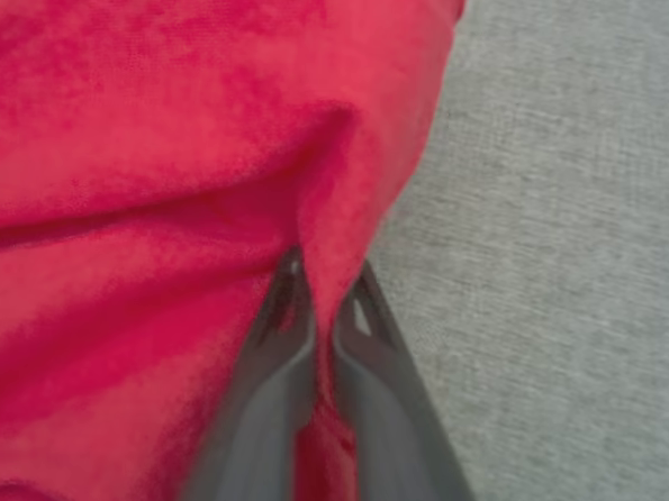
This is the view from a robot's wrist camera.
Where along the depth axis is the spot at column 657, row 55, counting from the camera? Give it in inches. 5.9 inches
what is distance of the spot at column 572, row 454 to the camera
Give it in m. 0.113 metres
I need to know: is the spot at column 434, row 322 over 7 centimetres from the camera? yes
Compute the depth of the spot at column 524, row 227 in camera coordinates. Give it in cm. 13.0 centimetres
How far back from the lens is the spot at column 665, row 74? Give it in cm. 14.7 centimetres
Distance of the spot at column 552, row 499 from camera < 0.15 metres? yes
